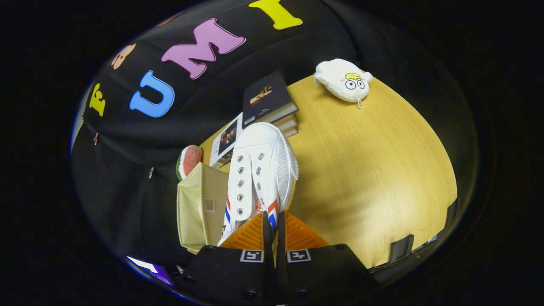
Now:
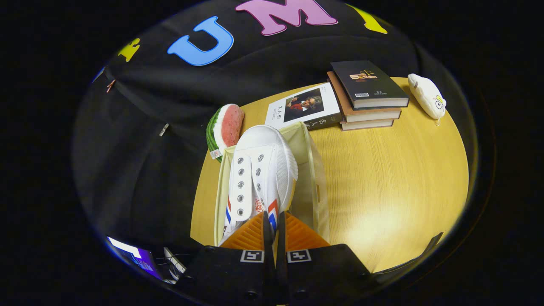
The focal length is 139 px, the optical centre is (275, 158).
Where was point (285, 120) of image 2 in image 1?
[219, 153]
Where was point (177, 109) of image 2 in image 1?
[156, 153]
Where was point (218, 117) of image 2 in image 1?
[180, 159]
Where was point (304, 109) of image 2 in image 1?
[227, 141]
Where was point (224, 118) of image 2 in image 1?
[184, 159]
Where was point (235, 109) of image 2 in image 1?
[191, 150]
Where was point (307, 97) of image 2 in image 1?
[230, 130]
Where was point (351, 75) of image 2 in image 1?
[251, 100]
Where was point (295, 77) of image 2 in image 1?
[232, 108]
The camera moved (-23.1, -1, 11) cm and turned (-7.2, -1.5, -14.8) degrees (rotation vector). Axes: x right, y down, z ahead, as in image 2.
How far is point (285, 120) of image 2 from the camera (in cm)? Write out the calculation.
In image 1: (219, 153)
Lens distortion: too large to triangulate
Estimated depth ≈ 42.8 cm
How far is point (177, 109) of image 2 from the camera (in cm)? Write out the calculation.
In image 1: (156, 153)
Lens distortion: too large to triangulate
Estimated depth ≈ 74.5 cm
